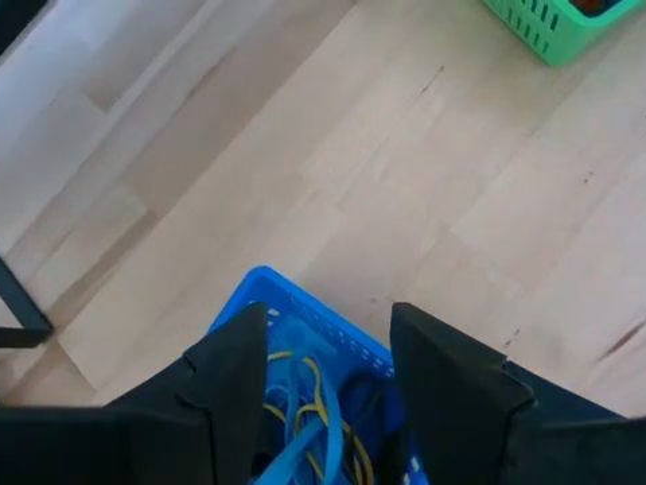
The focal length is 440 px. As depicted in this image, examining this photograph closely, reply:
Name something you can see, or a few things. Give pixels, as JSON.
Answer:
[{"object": "blue basket", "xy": [284, 303]}]

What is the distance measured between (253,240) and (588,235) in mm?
184

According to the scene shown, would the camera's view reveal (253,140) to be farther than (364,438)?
Yes

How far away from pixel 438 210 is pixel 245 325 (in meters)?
0.187

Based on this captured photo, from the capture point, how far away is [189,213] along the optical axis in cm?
27.8

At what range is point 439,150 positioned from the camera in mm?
260

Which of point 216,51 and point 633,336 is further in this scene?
point 216,51

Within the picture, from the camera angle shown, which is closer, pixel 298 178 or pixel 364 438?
pixel 364 438

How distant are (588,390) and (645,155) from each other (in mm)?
126

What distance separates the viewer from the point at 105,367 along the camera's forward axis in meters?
0.264

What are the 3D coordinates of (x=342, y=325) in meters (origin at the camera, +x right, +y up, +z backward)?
(0.008, -0.036, -0.189)

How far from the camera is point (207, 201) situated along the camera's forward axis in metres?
0.277

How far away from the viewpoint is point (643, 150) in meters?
0.242

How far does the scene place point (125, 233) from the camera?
282 millimetres

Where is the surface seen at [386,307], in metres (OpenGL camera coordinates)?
(0.035, -0.036, -0.246)

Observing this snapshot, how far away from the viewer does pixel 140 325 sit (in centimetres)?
26.6

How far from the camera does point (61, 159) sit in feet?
0.995

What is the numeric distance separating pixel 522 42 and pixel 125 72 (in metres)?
0.266
